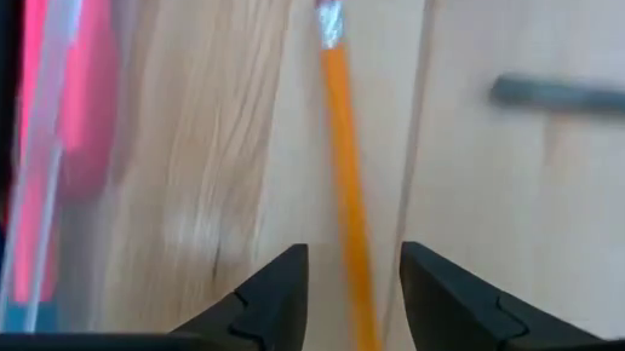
> What depth would a depth sensor at the camera report for the orange pencil at [348, 202]?
approximately 12.1 centimeters
> Please determine how far apart the orange pencil at [348, 202] and pixel [235, 179] are.
approximately 3.6 centimeters
> If I'm looking through this camera, how far away is pixel [526, 263]?
approximately 11.8 centimeters
